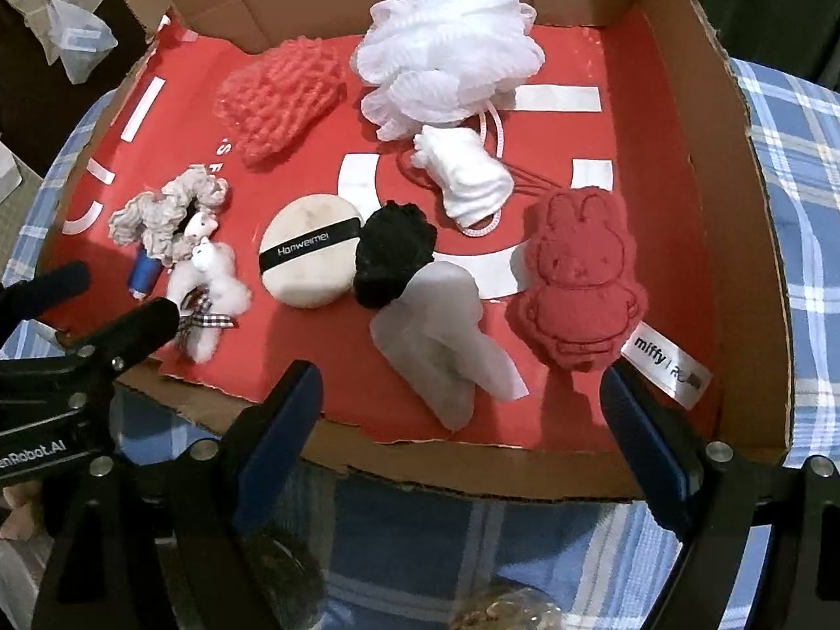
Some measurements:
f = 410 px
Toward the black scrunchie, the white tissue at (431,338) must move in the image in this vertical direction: up.
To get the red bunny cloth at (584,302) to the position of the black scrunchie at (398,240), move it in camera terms 6.5 centimetres left, 2.2 centimetres up and 2.1 centimetres forward.
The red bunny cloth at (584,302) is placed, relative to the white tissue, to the right in this shot.
